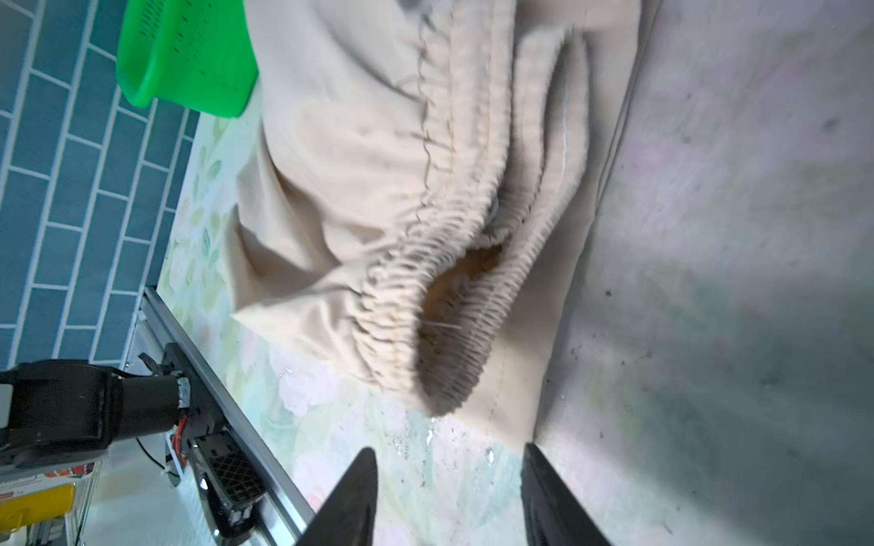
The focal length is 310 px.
How far must I push the gripper forward so the fingertips line up with the beige cloth at [423, 144]? Round it.
9 centimetres
Say the move that gets the fingers lined up with the beige cloth at [423, 144]. Round it.
left by 1 centimetre, then up by 8 centimetres
